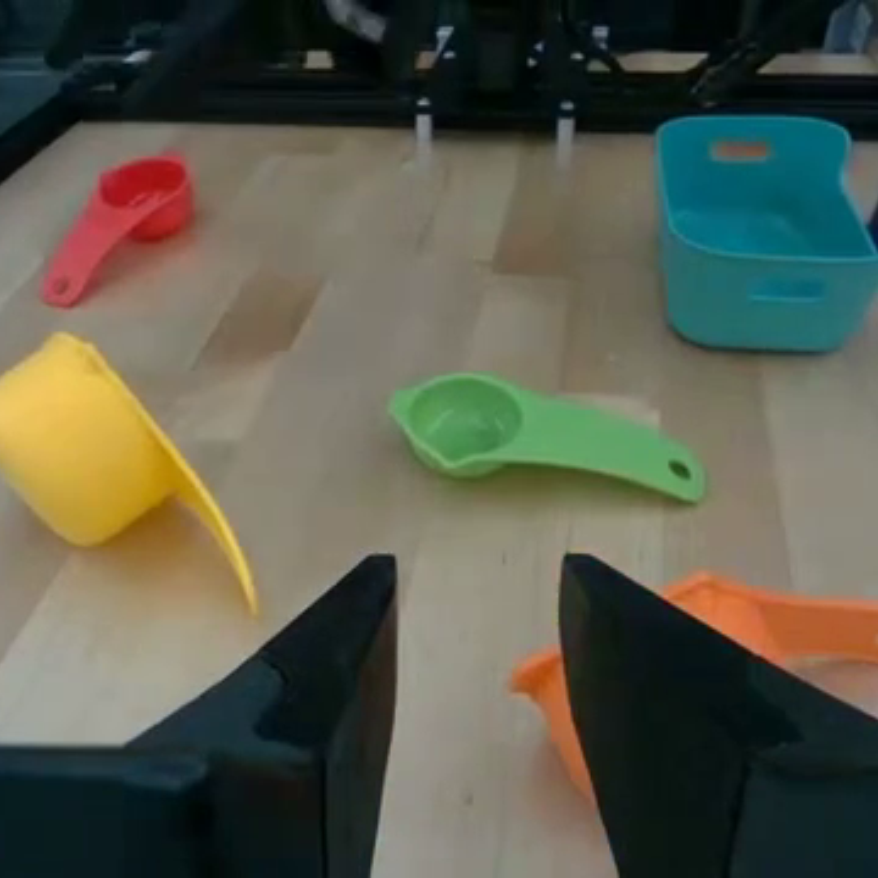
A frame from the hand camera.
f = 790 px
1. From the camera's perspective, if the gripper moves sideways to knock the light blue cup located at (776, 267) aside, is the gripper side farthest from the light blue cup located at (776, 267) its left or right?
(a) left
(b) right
(a)
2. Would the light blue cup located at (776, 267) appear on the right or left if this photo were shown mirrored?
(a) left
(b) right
(a)
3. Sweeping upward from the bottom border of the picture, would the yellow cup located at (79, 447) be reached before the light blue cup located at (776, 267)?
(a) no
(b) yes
(b)
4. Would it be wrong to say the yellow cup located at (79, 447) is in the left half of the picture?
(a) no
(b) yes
(a)
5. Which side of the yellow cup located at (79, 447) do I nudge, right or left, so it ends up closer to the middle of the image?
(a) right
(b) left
(b)
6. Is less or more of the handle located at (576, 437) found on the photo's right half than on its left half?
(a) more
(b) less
(a)
